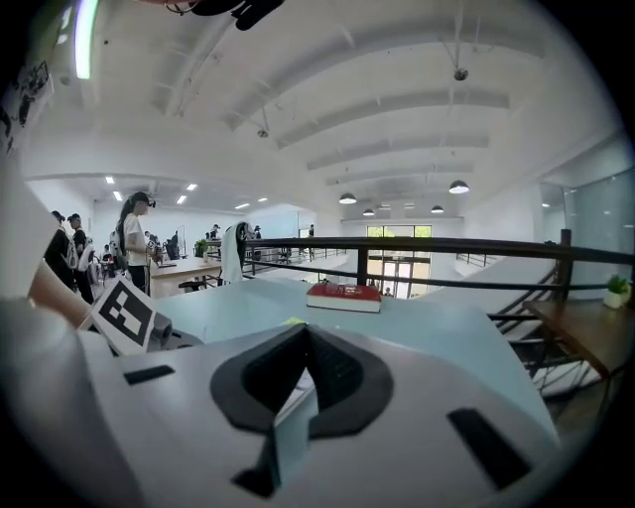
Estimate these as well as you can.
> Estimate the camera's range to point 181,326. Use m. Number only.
0.38
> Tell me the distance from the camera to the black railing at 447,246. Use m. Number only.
0.59
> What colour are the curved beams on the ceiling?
White
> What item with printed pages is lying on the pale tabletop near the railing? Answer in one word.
Book
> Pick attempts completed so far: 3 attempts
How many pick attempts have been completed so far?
So far, 3 attempts have been completed.
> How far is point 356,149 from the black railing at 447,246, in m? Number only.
4.59
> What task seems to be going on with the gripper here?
Possibly reaching for a book
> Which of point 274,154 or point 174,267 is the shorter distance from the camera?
point 174,267
